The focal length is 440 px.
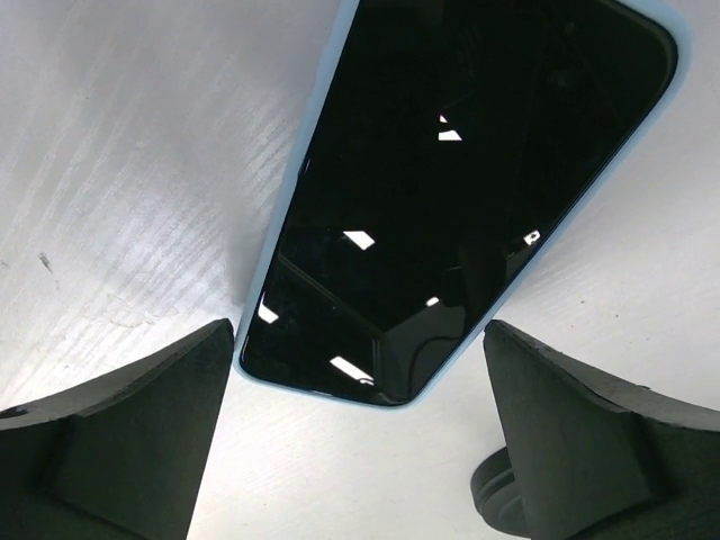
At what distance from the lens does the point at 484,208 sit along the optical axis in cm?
12.5

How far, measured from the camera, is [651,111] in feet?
0.36

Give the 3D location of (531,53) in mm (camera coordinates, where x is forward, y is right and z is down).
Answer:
(97, 38, -50)

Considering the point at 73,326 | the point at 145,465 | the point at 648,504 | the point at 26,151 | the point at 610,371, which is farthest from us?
the point at 610,371

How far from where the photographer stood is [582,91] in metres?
0.10

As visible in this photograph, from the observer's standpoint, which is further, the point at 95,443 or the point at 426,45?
the point at 426,45

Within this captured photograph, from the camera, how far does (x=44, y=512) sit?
0.06 metres

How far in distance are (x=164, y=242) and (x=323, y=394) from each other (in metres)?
0.09

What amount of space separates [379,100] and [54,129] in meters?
0.08

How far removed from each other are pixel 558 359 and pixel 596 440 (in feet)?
0.10

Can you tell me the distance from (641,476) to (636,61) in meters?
0.09

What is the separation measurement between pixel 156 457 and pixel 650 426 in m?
0.09

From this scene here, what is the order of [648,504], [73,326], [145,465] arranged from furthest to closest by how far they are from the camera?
[73,326]
[145,465]
[648,504]

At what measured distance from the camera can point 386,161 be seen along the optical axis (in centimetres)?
11.5

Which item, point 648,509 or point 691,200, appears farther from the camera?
point 691,200

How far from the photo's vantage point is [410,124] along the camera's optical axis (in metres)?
0.11

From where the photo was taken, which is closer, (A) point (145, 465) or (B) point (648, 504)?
(B) point (648, 504)

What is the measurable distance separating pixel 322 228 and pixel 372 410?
0.10m

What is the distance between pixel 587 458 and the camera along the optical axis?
81 millimetres

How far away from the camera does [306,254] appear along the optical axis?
137mm

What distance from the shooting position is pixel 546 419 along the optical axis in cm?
9.8

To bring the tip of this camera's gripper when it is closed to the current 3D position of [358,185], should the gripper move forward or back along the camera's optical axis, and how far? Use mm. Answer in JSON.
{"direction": "back", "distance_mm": 30}

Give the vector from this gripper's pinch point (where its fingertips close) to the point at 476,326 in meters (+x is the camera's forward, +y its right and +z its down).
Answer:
(0.011, 0.043, 0.001)

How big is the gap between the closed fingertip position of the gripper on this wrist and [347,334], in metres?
0.01

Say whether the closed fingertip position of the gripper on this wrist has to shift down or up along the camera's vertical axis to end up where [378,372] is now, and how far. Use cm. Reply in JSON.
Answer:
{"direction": "down", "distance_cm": 2.1}

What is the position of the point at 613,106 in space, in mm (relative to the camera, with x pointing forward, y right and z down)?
(106, 61, -41)

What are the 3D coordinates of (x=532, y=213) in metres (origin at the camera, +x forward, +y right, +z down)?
(0.127, 0.049, -0.018)
